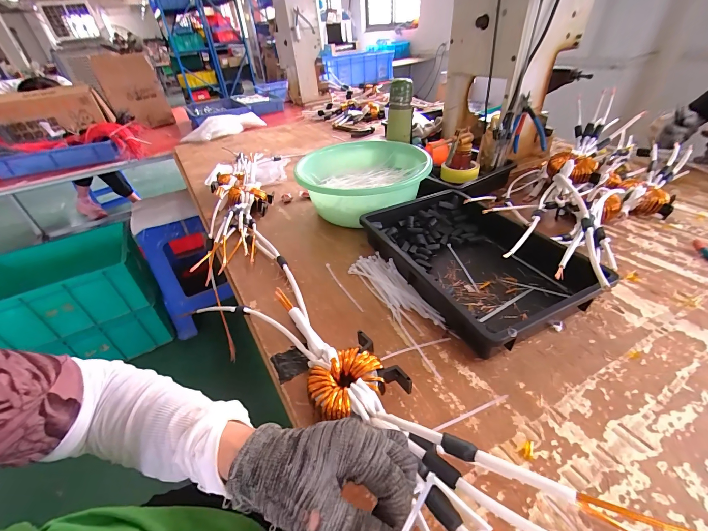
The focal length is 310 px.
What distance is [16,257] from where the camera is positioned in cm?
132.3

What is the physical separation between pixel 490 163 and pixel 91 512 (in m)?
0.962

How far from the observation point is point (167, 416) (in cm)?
26.5

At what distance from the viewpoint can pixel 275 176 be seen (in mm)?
969

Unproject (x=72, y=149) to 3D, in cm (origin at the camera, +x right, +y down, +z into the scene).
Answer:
(-111.3, -45.8, 122.4)

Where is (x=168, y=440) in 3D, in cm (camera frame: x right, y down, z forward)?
(-15.2, 14.4, 25.4)

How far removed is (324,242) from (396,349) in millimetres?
317

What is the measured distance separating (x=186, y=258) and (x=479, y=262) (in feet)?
5.392

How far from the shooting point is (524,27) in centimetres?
73.7

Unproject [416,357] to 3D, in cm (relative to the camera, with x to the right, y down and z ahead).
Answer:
(8.7, 12.9, 43.1)

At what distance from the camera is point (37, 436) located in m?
0.243

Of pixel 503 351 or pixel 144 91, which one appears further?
pixel 144 91

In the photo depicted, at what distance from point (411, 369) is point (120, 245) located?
142.4cm

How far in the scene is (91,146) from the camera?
1.228m

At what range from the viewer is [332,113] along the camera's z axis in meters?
1.514

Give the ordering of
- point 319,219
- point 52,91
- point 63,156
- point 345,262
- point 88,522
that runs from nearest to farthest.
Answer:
point 88,522 < point 345,262 < point 319,219 < point 63,156 < point 52,91

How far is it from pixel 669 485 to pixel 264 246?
25.74 inches

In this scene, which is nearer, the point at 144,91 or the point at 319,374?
the point at 319,374

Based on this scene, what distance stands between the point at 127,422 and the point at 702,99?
1.603 meters

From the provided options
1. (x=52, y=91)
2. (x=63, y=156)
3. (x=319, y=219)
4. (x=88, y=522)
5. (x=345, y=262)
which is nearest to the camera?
(x=88, y=522)

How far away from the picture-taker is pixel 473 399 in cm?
37.8

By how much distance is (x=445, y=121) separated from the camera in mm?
1018

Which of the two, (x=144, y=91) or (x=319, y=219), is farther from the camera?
(x=144, y=91)
